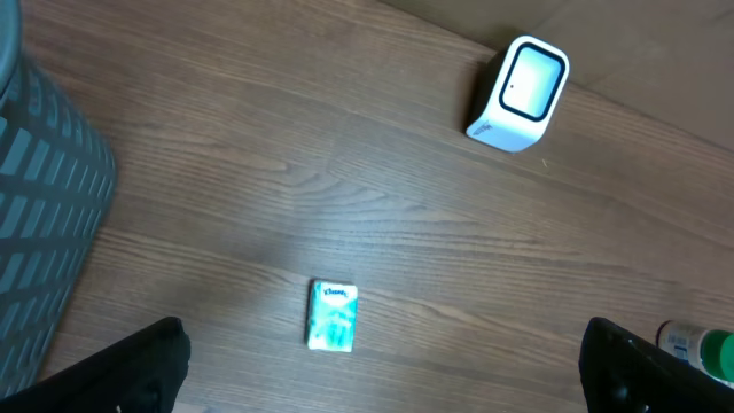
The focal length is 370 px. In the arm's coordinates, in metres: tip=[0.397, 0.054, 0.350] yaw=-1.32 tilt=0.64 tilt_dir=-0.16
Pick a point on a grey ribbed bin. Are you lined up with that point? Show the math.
Grey ribbed bin: pixel (57, 161)
Going straight down, the gripper lands at: (281, 271)
Offset right in the picture ≈ -0.160 m
Offset up in the picture ≈ 0.080 m
Picture right, in the arm's axes = (cos(yaw), sin(yaw)) = (cos(-1.32), sin(-1.32)) = (0.248, -0.969)
Picture up, in the arm's axes = (-sin(yaw), cos(yaw)) = (0.969, 0.248)
Move = offset right × picture right + offset up × picture up = -0.160 × (0.248, -0.969) + 0.080 × (0.969, 0.248) = (0.038, 0.175) m
New position = tip + move = (0.397, 0.054) + (0.038, 0.175) = (0.435, 0.229) m
Length of the move = √(0.038² + 0.175²) = 0.179 m
Lined up (within 0.02 m)? 0.179 ≥ 0.02, so no
